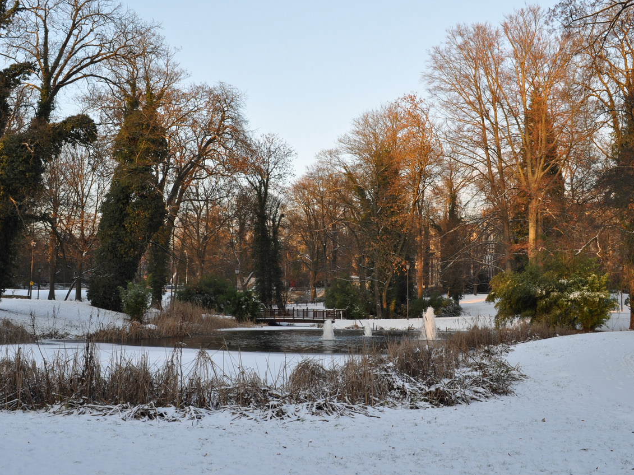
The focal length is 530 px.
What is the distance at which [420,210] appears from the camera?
27.2m

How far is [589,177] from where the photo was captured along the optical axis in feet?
59.1

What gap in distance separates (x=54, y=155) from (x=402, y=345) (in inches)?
605

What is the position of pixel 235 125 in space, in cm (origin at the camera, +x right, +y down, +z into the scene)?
(-349, -480, 2288)

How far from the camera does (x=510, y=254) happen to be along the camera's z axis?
22.5 m

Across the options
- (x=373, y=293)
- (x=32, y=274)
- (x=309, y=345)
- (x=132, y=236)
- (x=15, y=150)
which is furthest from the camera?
(x=32, y=274)

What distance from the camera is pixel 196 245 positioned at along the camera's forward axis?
3613 cm

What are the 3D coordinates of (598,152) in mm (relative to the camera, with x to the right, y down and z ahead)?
(11565, -3511, 22000)

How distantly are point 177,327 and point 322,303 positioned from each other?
24.1 metres

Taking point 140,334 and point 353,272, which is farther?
point 353,272

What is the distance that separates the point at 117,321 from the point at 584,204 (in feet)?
55.1

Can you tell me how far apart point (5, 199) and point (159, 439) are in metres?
15.2

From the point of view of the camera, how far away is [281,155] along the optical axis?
31.9 m

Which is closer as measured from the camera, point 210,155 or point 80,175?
point 210,155

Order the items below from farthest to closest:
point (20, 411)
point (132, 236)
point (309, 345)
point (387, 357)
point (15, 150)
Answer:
point (132, 236) > point (15, 150) > point (309, 345) > point (387, 357) > point (20, 411)

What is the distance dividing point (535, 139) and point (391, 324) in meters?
9.51

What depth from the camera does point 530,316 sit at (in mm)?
17454

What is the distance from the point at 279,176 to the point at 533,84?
14.9 metres

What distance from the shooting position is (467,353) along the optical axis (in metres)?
9.01

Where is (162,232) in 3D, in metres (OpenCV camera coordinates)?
(-6.79, -0.21, 23.57)

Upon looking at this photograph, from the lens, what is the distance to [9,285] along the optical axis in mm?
19302

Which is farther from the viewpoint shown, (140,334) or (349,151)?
(349,151)

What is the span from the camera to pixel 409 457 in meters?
4.19
